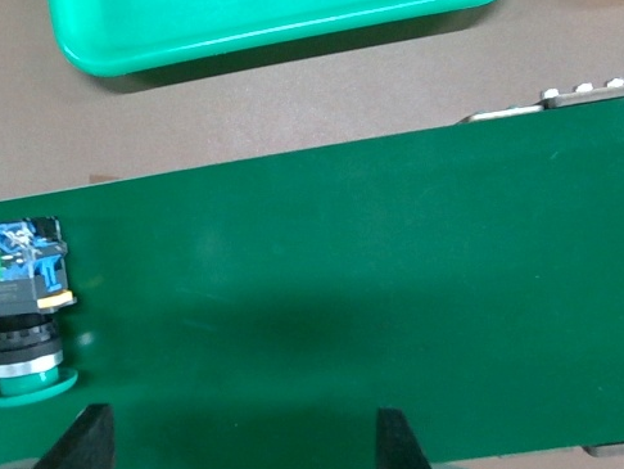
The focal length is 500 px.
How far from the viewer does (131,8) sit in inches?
11.27

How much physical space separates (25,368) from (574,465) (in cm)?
30.4

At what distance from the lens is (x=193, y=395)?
226 millimetres

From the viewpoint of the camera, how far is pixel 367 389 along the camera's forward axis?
225 millimetres

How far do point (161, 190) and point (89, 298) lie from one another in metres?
0.061

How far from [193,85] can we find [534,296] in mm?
213

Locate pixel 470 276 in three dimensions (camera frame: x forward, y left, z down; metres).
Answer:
(0.224, -0.070, 0.019)

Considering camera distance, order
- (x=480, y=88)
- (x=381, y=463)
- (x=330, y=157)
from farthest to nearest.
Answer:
(x=480, y=88) → (x=330, y=157) → (x=381, y=463)

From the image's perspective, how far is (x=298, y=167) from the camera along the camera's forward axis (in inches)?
8.69

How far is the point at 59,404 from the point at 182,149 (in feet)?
0.498

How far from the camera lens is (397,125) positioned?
0.950ft

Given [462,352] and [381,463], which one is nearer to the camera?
[381,463]

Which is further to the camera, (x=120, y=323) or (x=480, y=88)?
(x=480, y=88)

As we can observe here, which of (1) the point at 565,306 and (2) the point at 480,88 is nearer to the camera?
(1) the point at 565,306

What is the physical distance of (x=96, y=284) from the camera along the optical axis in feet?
0.733

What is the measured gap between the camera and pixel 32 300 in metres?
0.205

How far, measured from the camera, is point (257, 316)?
0.736 ft

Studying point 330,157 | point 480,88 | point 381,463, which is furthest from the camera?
point 480,88

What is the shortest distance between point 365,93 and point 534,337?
157mm

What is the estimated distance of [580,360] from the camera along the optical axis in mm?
226

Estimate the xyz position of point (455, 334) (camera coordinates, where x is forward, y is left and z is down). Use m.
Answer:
(0.225, -0.064, 0.045)

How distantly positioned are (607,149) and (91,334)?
244 mm

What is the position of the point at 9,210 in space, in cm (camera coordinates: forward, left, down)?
(22.1, 14.0, -1.1)
